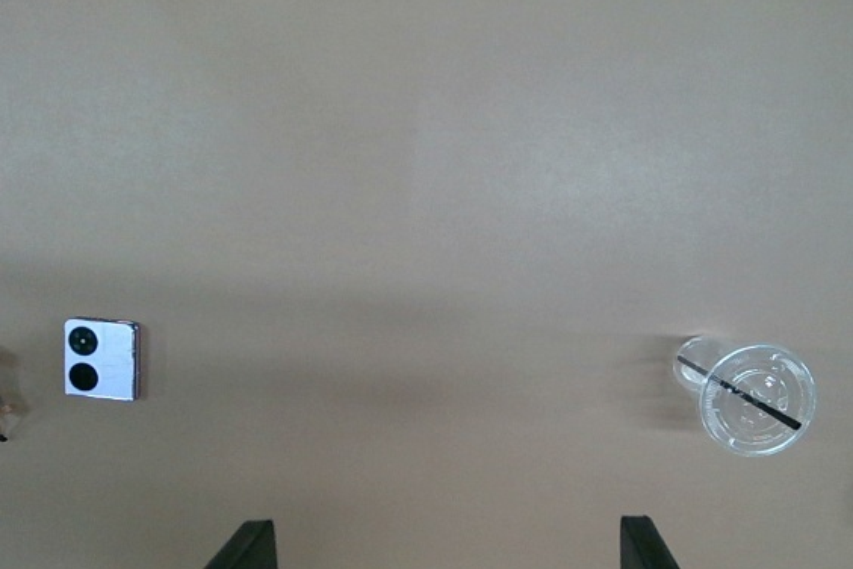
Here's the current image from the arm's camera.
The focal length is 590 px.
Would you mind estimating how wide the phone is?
Around 8cm, I'd say.
